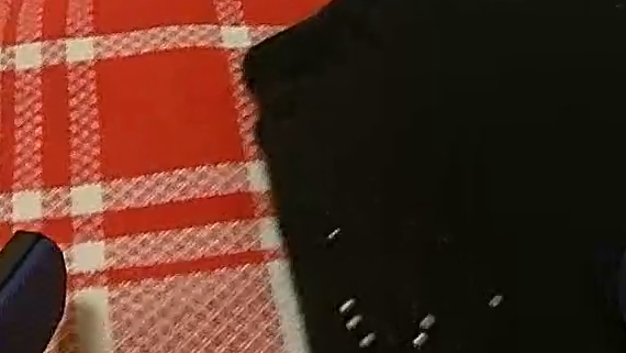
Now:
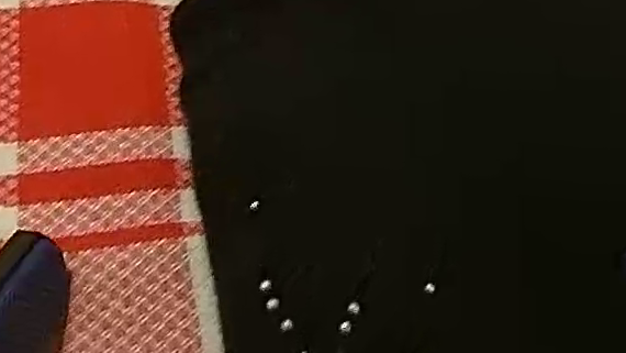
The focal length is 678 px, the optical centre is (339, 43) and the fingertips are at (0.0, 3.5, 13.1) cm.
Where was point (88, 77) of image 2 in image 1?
[166, 120]
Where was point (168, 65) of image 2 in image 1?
[240, 104]
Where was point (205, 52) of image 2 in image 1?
[276, 91]
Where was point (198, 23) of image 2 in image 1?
[266, 65]
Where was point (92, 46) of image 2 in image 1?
[168, 91]
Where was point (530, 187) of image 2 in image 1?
[585, 204]
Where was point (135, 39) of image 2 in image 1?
[208, 81]
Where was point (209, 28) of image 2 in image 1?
[277, 69]
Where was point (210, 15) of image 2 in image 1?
[276, 57]
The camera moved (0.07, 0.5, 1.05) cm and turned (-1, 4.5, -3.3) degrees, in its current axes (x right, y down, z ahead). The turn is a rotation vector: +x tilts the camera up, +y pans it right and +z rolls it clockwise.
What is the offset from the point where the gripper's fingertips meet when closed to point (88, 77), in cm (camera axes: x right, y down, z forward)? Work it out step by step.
Same point in image 1: (166, 120)
Lens distortion: small
With the camera's turn undone = (166, 120) rotated by (1, -4.5, 3.3) degrees = (104, 98)
Parallax in y = 98 - 77 = 21 px
Pixels from centre = 98 - 43 = 55 px
Depth = (focal length · move down - pixels from centre · move ahead) / parallax = (678 · 0.5 - 55 · 1.05) / 21 = (339 - 57.75) / 21 = 281.25 / 21 = 13.4 cm
Right of the camera ≈ -5.2 cm
Down from the camera ≈ 0.7 cm
Offset = (right, down, depth) - fingertips = (-5.2, 0.7, 13.4) - (0.0, 3.5, 13.1) = (-5.2, -2.8, 0.3) cm
Would the fingertips close on that exact spot? no
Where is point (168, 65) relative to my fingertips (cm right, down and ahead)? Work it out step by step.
Same point in image 1: (240, 104)
Lens distortion: small
With the camera's turn undone = (240, 104) rotated by (1, -4.5, 3.3) degrees = (182, 85)
Parallax in y = 85 - 65 = 20 px
Pixels from centre = 85 - 43 = 42 px
Depth = (focal length · move down - pixels from centre · move ahead) / parallax = (678 · 0.5 - 42 · 1.05) / 20 = (339 - 44.1) / 20 = 294.9 / 20 = 14.7 cm
Right of the camera = (x - centre x) · depth / focal length = (168 - 339) · 14.7 / 678 = -3.7 cm
Down from the camera = (y - centre y) · depth / focal length = (65 - 43) · 14.7 / 678 = 0.5 cm
Offset = (right, down, depth) - fingertips = (-3.7, 0.5, 14.7) - (0.0, 3.5, 13.1) = (-3.7, -3.0, 1.6) cm
Would the fingertips close on that exact spot? no
